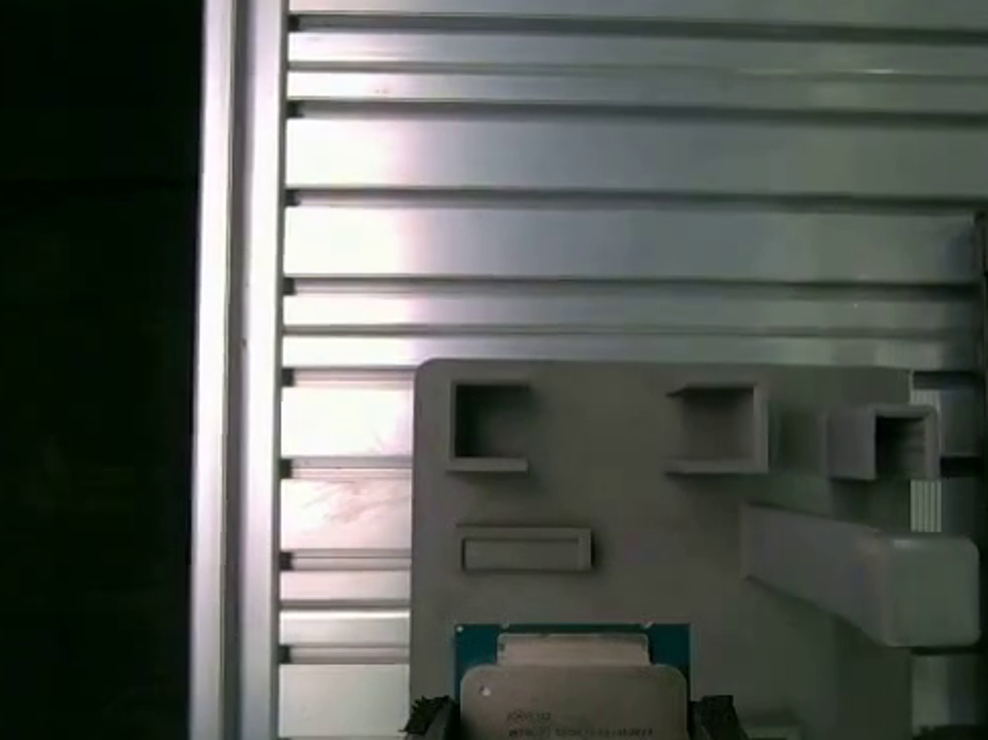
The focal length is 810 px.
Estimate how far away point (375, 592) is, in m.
0.348
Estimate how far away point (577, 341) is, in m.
0.357
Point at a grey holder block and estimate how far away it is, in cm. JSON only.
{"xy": [903, 586], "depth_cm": 21.0}
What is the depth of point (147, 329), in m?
1.156
